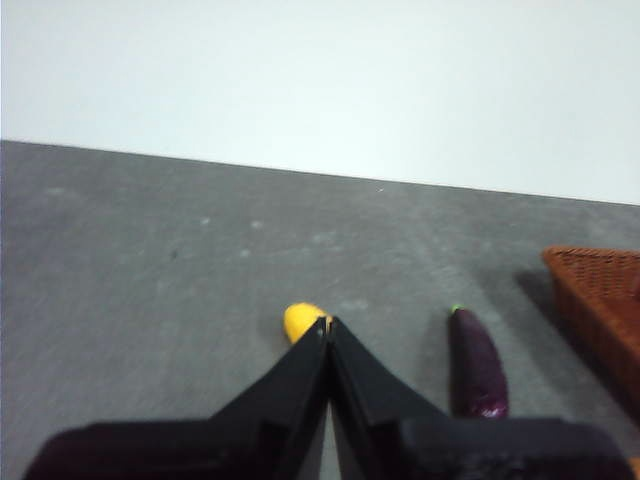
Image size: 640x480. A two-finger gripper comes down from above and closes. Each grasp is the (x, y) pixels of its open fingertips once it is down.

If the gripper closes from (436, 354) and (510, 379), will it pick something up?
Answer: Yes

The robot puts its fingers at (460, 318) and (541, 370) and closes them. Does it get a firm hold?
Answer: No

